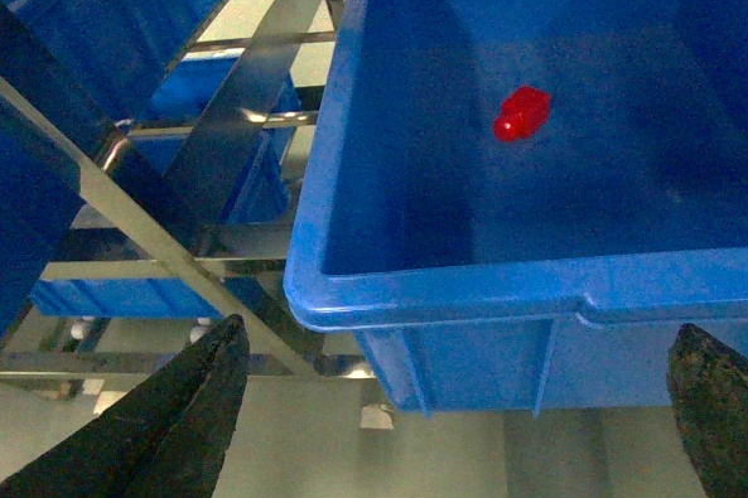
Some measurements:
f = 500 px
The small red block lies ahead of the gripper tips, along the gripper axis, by forty centimetres.
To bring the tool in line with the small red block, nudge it right.
